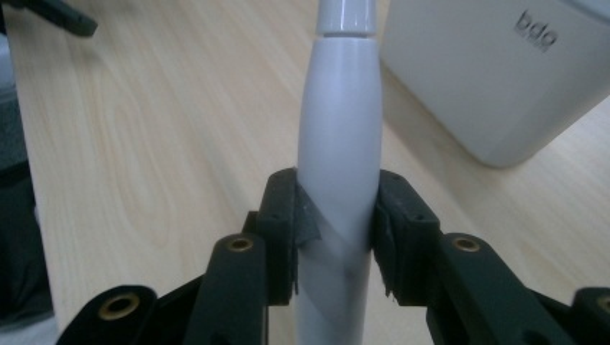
Farther one, the tilted white toothbrush at 340,144 or the point at 481,217?

point at 481,217

Between the point at 518,163 and the tilted white toothbrush at 340,144, what's the distance, in centimeters? Just the number.

18.8

Of the point at 35,230 and the point at 538,48, which sits deeper in the scene?

point at 35,230

Need depth of the point at 495,82 from the camera. Measure in centimeters. Just the number.

17.5

